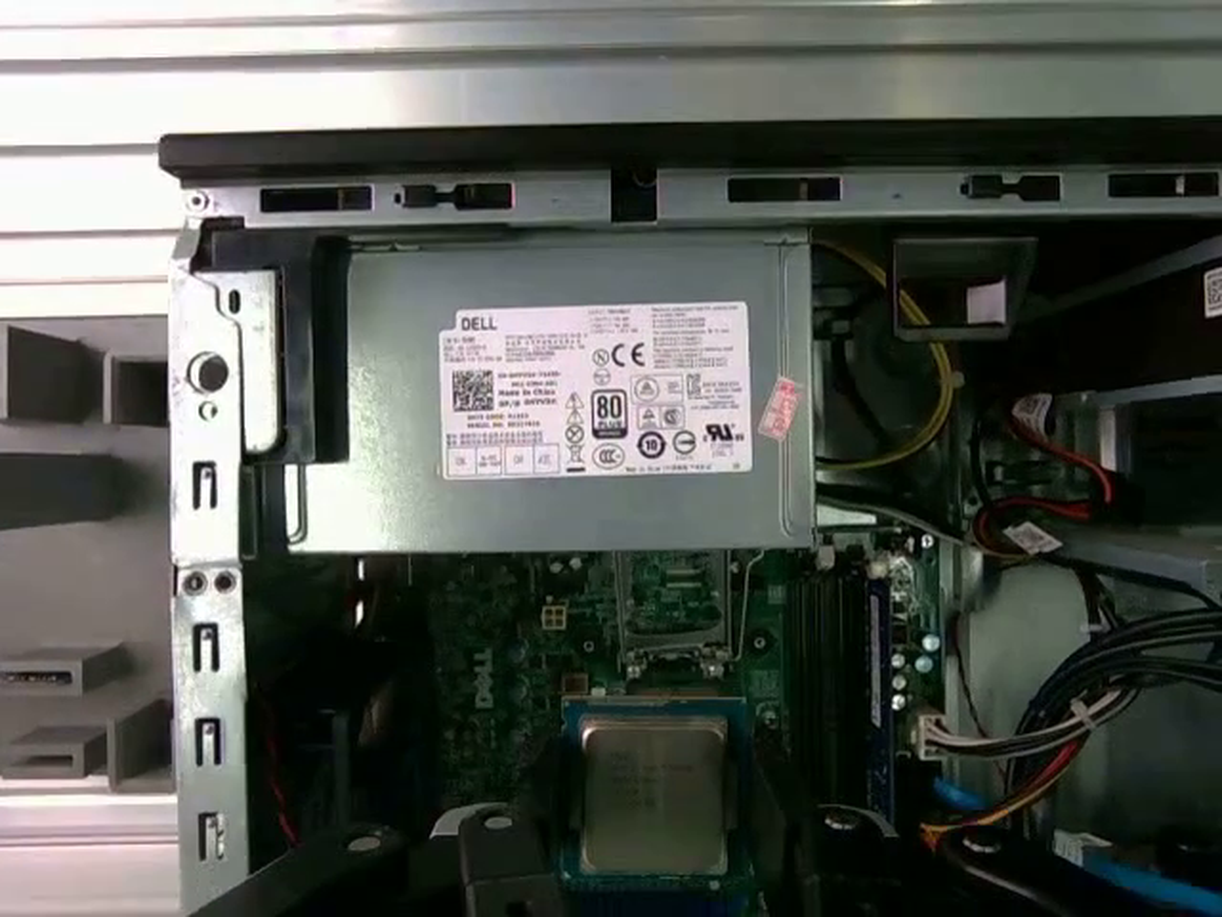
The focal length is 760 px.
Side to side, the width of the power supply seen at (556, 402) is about 8 centimetres.
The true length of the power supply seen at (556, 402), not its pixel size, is 12 centimetres.
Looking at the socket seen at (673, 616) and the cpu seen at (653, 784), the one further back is the socket.
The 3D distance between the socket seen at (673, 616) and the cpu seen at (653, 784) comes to 18 centimetres.
